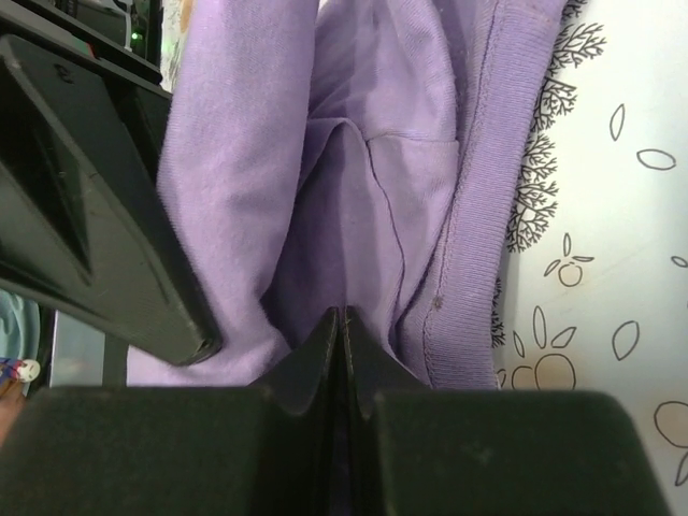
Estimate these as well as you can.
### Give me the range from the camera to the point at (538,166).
4.2 in

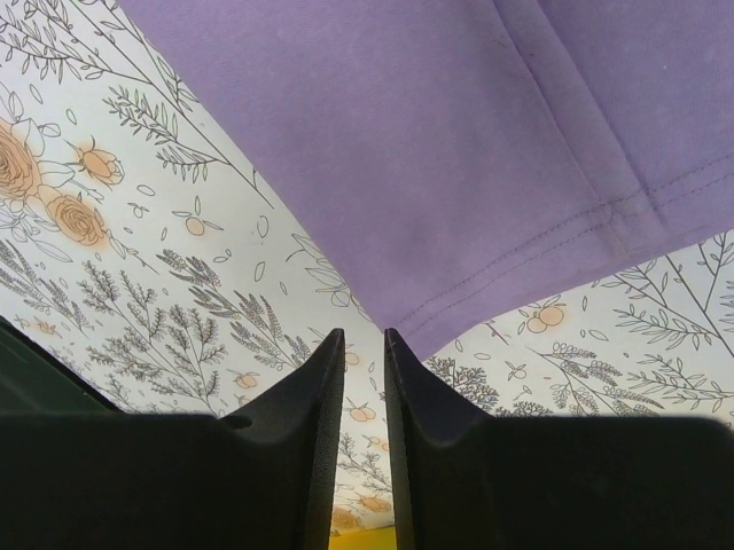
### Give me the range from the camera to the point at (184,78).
6.5 in

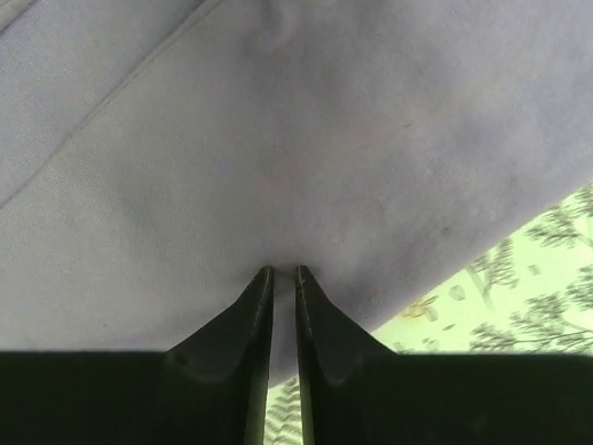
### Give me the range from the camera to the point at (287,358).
6.5 in

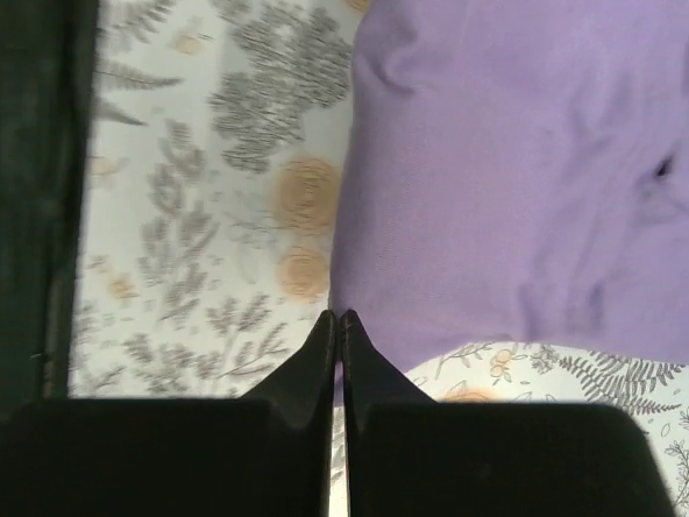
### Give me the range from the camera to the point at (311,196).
9.4 in

